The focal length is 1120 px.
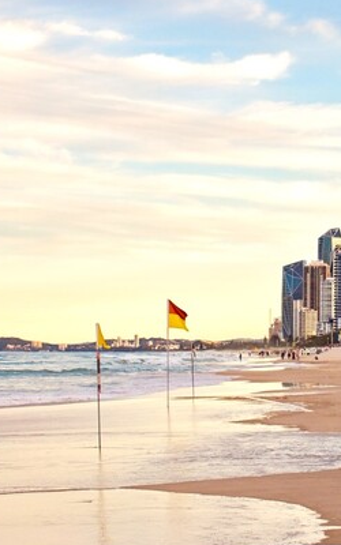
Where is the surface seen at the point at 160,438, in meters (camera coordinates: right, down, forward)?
(-0.22, 3.56, 24.23)

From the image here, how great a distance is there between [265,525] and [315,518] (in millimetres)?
696

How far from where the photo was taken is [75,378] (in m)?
74.6

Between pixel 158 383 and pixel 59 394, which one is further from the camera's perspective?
pixel 158 383

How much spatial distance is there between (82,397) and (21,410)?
376 inches

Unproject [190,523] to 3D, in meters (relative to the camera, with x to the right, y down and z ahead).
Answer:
(0.21, 2.71, 12.19)

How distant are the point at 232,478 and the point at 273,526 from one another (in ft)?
14.7

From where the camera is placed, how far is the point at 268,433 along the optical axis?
24598 mm

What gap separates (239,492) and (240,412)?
18827 mm

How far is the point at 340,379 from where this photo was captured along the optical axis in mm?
60140

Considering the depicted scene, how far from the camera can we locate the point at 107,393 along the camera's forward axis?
2053 inches

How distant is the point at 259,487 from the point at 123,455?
5.49 meters

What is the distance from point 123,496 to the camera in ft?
47.6

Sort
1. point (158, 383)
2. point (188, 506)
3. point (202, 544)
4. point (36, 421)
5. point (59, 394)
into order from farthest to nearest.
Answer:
point (158, 383)
point (59, 394)
point (36, 421)
point (188, 506)
point (202, 544)

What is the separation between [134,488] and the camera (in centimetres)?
1535

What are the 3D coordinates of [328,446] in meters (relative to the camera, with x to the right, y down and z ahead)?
(2.96, 3.27, 21.18)

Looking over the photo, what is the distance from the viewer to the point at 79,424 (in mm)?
29538

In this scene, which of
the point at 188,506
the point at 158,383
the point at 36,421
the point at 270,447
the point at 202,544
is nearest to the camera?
the point at 202,544

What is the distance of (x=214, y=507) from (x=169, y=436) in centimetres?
1127

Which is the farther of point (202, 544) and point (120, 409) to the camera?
point (120, 409)

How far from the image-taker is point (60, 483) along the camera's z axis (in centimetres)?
1631

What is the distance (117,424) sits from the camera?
29.0 metres

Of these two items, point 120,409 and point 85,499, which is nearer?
point 85,499
